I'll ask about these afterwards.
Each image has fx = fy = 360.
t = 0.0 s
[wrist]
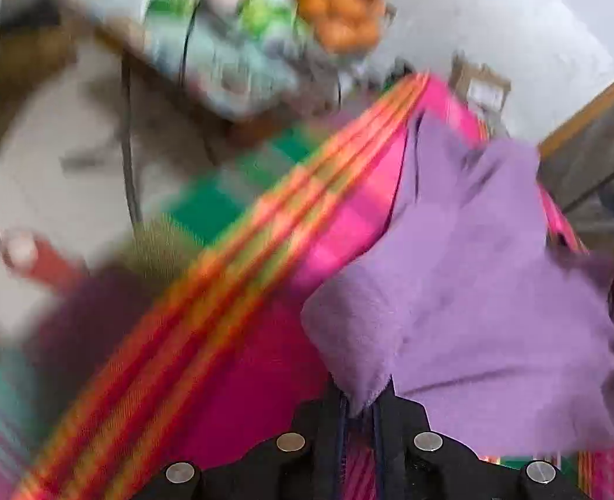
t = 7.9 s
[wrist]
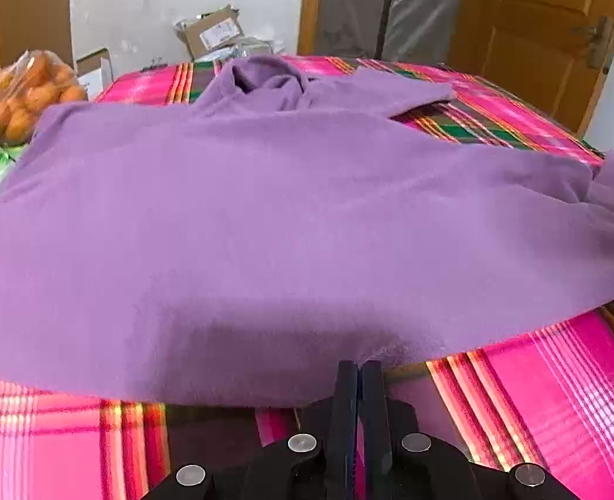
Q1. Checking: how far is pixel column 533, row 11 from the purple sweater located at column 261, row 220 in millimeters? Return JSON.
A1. {"value_mm": 1435}

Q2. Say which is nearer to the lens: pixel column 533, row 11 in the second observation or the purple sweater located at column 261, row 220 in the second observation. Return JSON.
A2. {"value": "purple sweater located at column 261, row 220 in the second observation"}

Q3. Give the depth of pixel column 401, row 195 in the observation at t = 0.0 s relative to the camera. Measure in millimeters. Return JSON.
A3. {"value_mm": 223}

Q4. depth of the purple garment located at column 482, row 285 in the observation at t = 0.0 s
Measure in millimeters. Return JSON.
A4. {"value_mm": 193}

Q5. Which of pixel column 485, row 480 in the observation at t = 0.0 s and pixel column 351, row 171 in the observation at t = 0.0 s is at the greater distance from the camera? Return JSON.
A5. {"value": "pixel column 351, row 171 in the observation at t = 0.0 s"}

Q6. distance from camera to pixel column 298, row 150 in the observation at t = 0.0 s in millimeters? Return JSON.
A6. {"value_mm": 204}

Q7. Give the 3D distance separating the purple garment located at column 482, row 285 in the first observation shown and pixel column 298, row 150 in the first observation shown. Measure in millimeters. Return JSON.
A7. {"value_mm": 134}

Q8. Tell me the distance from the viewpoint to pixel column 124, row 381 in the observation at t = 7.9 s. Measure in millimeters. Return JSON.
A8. {"value_mm": 131}

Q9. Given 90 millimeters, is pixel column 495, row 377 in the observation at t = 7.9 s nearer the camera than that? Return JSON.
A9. {"value": false}

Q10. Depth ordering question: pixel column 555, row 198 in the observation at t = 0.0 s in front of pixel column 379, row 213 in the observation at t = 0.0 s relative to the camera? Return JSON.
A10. {"value": false}

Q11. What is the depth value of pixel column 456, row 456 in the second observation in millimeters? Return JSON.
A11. {"value_mm": 63}

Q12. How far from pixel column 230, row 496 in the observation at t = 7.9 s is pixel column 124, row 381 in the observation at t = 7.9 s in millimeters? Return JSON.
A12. {"value_mm": 91}

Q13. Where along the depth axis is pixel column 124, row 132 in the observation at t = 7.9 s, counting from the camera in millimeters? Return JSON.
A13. {"value_mm": 284}

